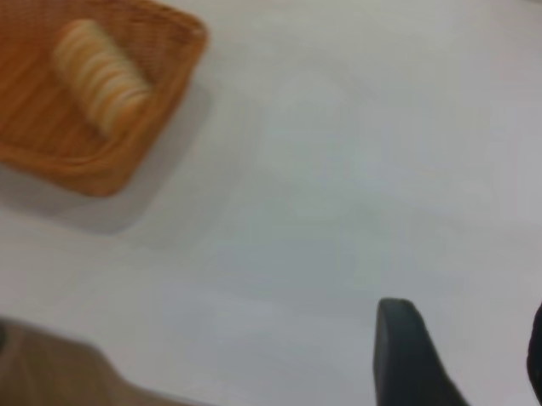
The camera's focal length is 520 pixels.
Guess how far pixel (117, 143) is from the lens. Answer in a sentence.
Relative to the camera, pixel (117, 143) sits at a depth of 15.9 inches.
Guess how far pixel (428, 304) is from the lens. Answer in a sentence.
Relative to the camera, pixel (428, 304) sits at a depth of 17.7 inches.
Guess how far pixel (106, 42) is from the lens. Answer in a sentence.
Relative to the camera, pixel (106, 42) sits at a depth of 19.5 inches.
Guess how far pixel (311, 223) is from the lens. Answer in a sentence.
Relative to the camera, pixel (311, 223) sits at a depth of 19.1 inches.
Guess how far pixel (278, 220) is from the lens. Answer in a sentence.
Relative to the camera, pixel (278, 220) sits at a depth of 19.0 inches.
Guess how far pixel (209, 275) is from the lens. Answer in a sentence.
Relative to the camera, pixel (209, 275) sits at a depth of 17.7 inches.
